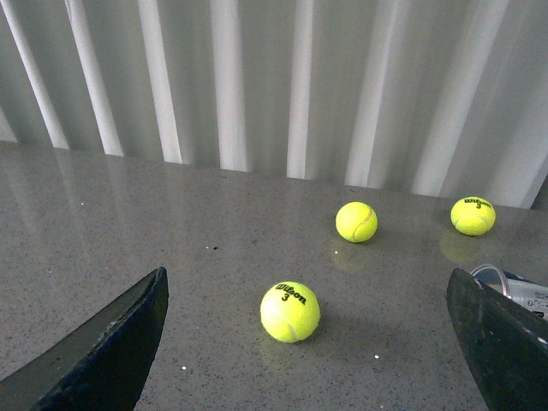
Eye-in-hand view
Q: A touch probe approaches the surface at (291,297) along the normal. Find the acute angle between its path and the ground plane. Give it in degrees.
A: approx. 77°
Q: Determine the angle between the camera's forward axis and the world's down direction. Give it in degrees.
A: approx. 60°
